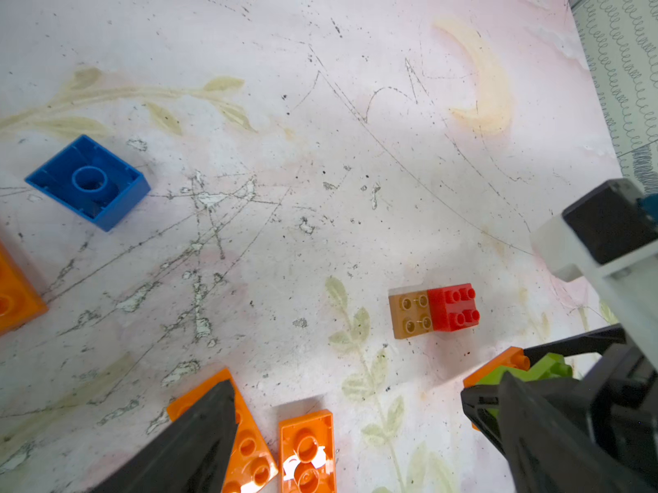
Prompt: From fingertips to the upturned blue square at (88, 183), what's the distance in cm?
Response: 17.1 cm

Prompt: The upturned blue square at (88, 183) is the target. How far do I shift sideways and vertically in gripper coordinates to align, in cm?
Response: 14.5 cm to the left, then 4.8 cm up

